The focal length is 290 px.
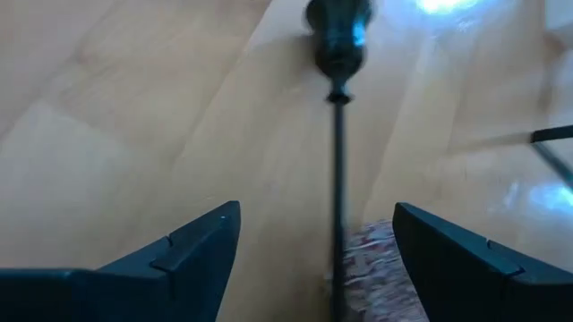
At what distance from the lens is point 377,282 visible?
110mm

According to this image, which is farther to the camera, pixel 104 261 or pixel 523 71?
pixel 523 71

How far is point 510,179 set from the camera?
8.77 inches

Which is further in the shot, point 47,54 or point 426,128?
point 426,128

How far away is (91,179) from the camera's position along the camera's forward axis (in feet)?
0.327

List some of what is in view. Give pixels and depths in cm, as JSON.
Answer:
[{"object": "thin black-stemmed candle holder", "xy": [339, 152], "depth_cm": 12.4}]

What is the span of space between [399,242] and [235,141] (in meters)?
0.076

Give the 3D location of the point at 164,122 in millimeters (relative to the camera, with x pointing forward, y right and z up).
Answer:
(113, -49, 16)

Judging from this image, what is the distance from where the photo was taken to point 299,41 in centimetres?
14.7

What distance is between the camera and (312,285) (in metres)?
0.134

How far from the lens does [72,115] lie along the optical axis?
9.9 centimetres

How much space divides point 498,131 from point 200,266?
24.4 centimetres

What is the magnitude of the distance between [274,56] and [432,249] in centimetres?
10.7

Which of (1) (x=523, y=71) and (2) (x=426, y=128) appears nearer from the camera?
(2) (x=426, y=128)

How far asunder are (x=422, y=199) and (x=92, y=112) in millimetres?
171

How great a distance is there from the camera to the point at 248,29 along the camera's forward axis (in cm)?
13.4

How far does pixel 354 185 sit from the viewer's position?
0.497 ft

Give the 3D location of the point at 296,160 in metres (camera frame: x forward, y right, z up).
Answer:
(0.138, 0.004, 0.002)
